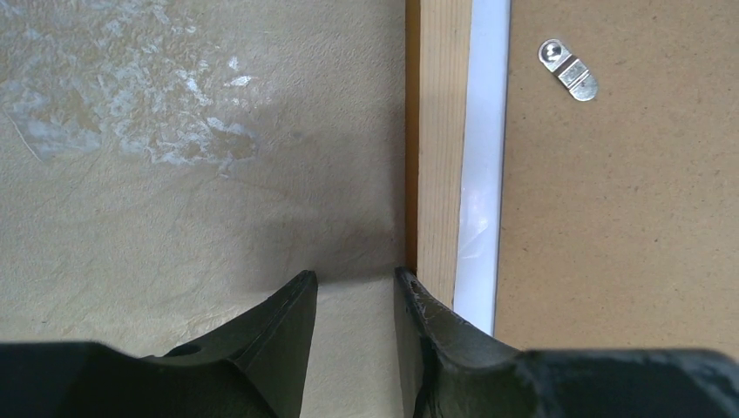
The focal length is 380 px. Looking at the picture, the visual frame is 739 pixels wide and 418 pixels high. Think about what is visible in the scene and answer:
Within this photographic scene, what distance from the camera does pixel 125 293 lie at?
14.2 cm

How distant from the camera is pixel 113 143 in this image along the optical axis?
12.3 cm

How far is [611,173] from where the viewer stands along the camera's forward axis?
0.508ft

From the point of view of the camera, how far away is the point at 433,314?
0.095m

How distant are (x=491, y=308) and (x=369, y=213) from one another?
0.243 ft

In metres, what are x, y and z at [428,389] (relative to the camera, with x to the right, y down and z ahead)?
(0.009, 0.031, 0.066)

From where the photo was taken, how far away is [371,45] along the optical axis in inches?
4.83

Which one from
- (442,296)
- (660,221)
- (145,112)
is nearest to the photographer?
(145,112)

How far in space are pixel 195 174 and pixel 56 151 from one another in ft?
0.142

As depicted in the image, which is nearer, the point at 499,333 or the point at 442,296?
the point at 442,296

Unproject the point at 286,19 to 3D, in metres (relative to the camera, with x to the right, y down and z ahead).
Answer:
(-0.028, -0.061, 0.117)

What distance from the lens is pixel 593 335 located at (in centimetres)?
18.1

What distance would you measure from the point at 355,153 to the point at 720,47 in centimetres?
14.4

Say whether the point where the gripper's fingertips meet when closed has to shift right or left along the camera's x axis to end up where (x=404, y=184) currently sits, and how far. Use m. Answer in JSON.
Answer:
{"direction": "right", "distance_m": 0.019}

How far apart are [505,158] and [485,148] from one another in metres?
0.010

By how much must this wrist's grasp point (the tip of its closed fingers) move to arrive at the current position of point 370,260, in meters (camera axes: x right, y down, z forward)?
(0.006, -0.006, 0.003)

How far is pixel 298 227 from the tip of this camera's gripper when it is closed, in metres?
0.029

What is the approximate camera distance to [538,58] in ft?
0.436

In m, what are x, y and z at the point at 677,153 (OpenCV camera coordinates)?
(0.127, -0.025, 0.155)

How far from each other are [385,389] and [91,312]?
0.128m

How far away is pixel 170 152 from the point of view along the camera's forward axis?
0.414 ft

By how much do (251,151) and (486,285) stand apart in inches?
4.41

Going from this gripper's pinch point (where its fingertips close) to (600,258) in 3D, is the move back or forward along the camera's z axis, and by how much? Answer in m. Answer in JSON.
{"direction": "forward", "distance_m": 0.020}

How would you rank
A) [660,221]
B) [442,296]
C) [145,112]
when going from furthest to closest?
[660,221], [442,296], [145,112]

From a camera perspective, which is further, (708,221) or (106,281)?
(708,221)

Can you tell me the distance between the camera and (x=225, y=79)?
0.120 m
